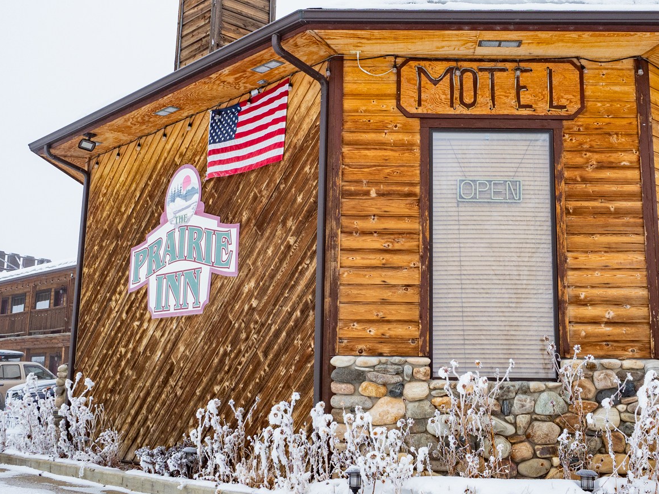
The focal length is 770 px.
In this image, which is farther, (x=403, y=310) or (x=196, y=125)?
(x=196, y=125)

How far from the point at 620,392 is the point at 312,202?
3672 millimetres

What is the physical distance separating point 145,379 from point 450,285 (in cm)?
466

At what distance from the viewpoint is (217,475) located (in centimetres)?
806

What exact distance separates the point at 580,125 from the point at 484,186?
3.99ft

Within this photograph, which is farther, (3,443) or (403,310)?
(3,443)

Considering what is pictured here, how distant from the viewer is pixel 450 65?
8169 mm

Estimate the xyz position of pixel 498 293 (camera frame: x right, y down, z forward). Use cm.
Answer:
(172, 47, 779)

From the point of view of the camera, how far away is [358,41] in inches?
310

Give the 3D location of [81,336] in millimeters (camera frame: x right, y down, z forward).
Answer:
(-3800, 1365, 12141)

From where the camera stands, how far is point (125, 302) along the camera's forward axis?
11166mm

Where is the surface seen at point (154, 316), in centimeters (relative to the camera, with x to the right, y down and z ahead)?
(-232, 92, 1047)

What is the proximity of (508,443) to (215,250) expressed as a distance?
4.27 m

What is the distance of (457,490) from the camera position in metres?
6.41

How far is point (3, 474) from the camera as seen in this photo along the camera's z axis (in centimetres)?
947

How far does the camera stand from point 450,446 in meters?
7.23

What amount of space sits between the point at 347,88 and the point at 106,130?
14.6ft

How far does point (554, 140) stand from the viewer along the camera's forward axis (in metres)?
7.98

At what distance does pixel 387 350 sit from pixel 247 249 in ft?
7.69

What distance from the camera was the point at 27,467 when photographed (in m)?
10.3

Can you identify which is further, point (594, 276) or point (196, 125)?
point (196, 125)
